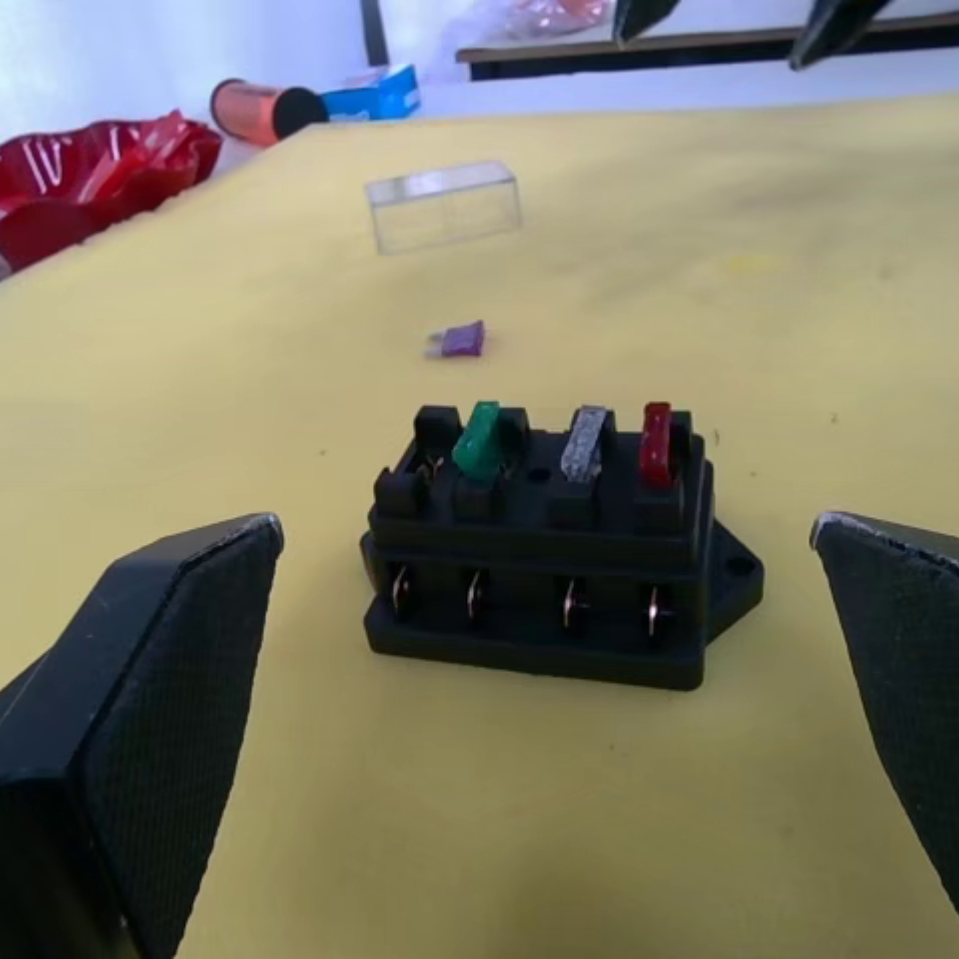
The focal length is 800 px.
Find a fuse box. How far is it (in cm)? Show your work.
Pixel: (544, 576)
Edges: (367, 513), (758, 558)
Size in pixels = sqrt((758 - 367)^2 + (558 - 513)^2) = 394 px
Actual size ≈ 7.6 cm
Depth = focal length * actual size / size in pixels = 800 * 7.6 / 394 = 15.4 cm
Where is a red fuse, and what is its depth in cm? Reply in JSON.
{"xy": [656, 444], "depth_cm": 13.9}
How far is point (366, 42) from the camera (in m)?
1.224
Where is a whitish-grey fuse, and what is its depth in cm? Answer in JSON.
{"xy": [586, 444], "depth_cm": 14.5}
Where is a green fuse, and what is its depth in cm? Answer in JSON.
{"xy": [480, 440], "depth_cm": 14.9}
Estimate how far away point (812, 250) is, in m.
0.282
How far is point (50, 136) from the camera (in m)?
0.582
